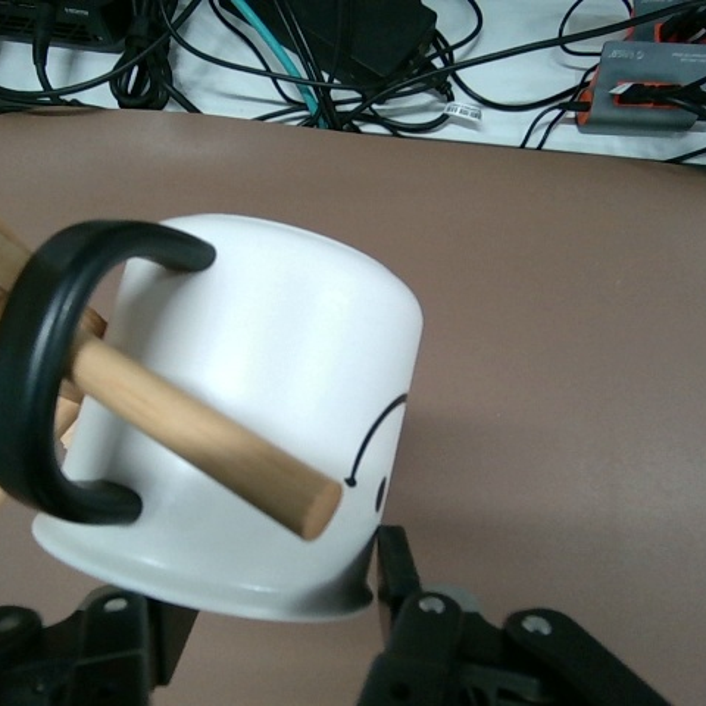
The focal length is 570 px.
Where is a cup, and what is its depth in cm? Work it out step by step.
Location: (294, 337)
Endpoints: (186, 606), (311, 232)
Size in pixels = √((311 - 186)² + (606 - 232)²) = 394 px
Real size ≈ 8.7 cm
Depth = focal length × real size / size in pixels = 570 × 8.7 / 394 = 12.6 cm
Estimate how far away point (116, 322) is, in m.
0.132
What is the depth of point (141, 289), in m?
0.128
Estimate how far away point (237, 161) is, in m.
0.464
